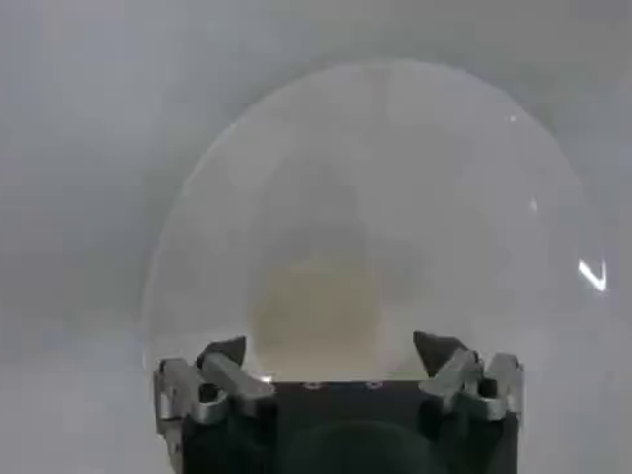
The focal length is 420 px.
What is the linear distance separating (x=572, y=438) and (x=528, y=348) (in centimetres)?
8.5

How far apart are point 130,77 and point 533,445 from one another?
0.366 m

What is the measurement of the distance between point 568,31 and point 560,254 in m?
0.171

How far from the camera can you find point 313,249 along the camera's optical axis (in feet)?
0.846

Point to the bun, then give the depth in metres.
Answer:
(323, 299), 0.259 metres

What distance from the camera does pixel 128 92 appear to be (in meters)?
0.238

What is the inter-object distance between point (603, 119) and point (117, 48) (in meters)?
0.349

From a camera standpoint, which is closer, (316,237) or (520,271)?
(316,237)

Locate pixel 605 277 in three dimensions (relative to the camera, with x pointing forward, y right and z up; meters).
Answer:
(0.326, 0.226, -0.032)

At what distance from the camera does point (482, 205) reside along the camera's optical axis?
286 millimetres

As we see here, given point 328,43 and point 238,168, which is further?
point 328,43

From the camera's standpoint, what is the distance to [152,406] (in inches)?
9.38

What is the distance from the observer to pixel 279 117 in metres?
0.239

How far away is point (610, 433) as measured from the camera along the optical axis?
326 millimetres

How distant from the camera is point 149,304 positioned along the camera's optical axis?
221 mm

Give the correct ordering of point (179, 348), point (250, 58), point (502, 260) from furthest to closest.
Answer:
1. point (502, 260)
2. point (250, 58)
3. point (179, 348)

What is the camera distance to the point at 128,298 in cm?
23.6

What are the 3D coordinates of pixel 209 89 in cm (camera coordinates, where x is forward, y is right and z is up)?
(25.0, -6.4, 8.7)
